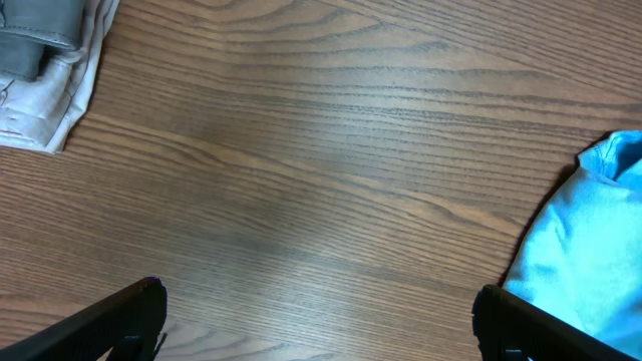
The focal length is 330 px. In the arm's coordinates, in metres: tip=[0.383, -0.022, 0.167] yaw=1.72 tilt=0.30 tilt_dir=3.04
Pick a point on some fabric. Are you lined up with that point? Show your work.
Fabric: at (576, 270)
Spot straight below the gripper: (305, 186)
Offset right in the image ≈ 0.236 m
Offset up in the image ≈ -0.073 m
Image right, in the arm's axes = (cos(yaw), sin(yaw)) = (cos(1.72), sin(1.72)) = (-0.149, 0.989)
Image up, in the arm's axes = (-sin(yaw), cos(yaw)) = (-0.989, -0.149)
Move = offset right × image right + offset up × image up = 0.236 × (-0.149, 0.989) + (-0.073) × (-0.989, -0.149) = (0.037, 0.244) m
Goal = tip + move = (0.383, -0.022) + (0.037, 0.244) = (0.420, 0.222) m
Length of the move = √(0.037² + 0.244²) = 0.247 m
Lined up (within 0.02 m)? 0.247 ≥ 0.02, so no
